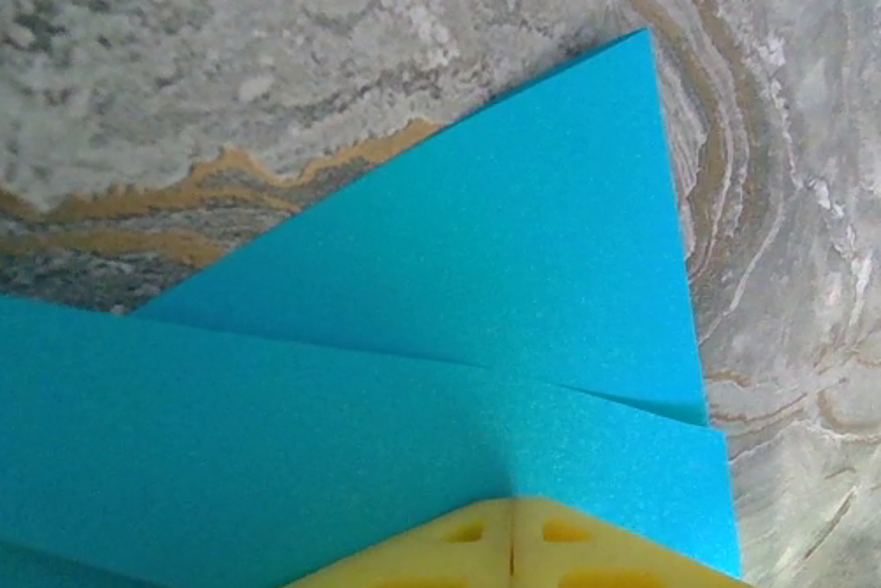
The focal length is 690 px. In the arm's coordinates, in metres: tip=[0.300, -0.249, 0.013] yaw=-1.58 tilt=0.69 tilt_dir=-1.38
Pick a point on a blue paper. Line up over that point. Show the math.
Blue paper: at (208, 465)
Spot straight below the gripper: (499, 532)
Offset right in the image ≈ -0.035 m
Offset up in the image ≈ 0.027 m
Image right, in the arm's axes = (cos(yaw), sin(yaw)) = (cos(-1.58), sin(-1.58)) = (-0.009, -1.000)
Image up, in the arm's axes = (-sin(yaw), cos(yaw)) = (1.000, -0.009)
Move = offset right * image right + offset up * image up = -0.035 * (-0.009, -1.000) + 0.027 * (1.000, -0.009) = (0.027, 0.035) m
Target = tip + move = (0.300, -0.249) + (0.027, 0.035) = (0.327, -0.214) m
Distance to move = sqrt(0.027^2 + 0.035^2) = 0.044 m
Lined up before moving (within 0.02 m)? 0.044 >= 0.02, so no
